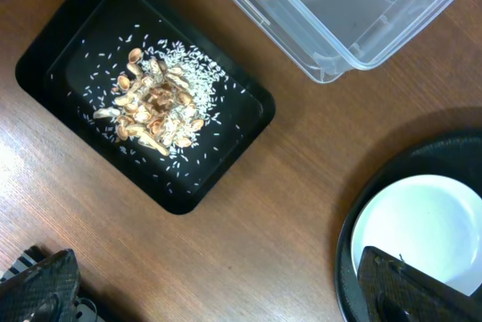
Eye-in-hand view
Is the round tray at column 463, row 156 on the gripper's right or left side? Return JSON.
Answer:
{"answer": "right"}
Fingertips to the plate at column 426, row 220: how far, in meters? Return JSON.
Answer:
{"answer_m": 0.402}
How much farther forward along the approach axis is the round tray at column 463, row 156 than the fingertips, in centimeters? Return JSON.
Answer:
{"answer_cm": 27.2}
